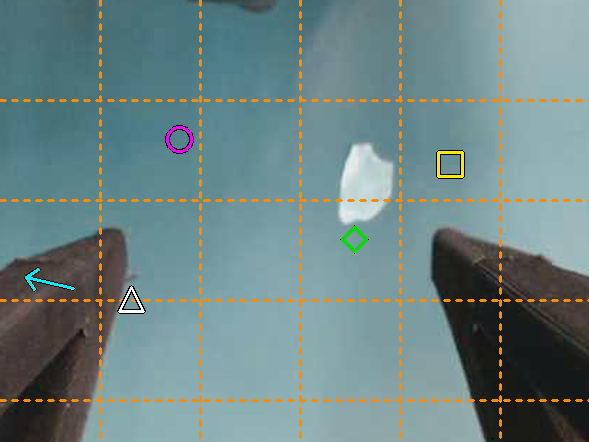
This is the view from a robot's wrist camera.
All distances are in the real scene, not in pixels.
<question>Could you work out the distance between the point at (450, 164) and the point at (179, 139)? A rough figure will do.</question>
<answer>63 millimetres</answer>
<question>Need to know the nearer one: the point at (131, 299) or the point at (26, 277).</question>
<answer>the point at (26, 277)</answer>
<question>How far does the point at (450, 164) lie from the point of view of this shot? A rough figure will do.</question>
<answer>210 millimetres</answer>
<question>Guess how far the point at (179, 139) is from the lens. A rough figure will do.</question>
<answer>209 millimetres</answer>
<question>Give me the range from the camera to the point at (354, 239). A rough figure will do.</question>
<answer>209 millimetres</answer>
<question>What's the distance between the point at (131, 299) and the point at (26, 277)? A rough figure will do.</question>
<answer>81 millimetres</answer>
